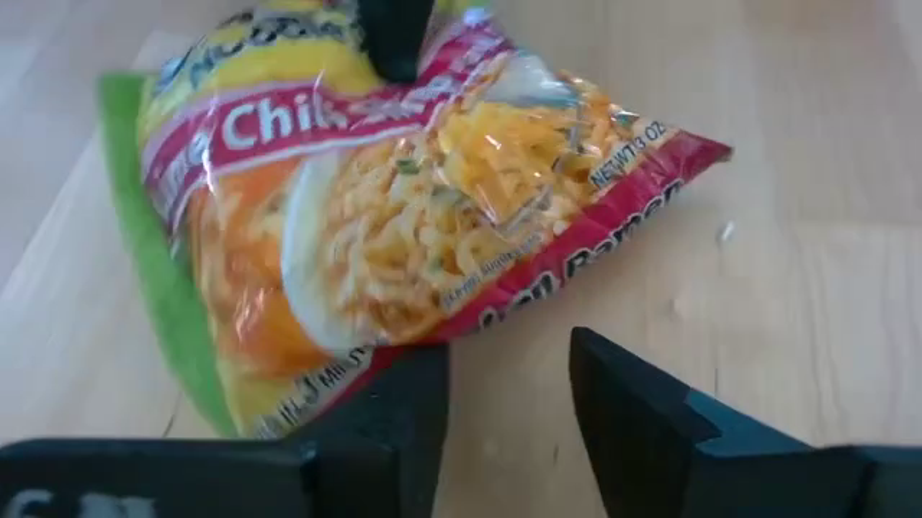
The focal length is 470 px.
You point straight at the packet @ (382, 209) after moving 2.8 cm left and 3.2 cm up.
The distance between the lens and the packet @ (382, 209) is 10.1 cm.
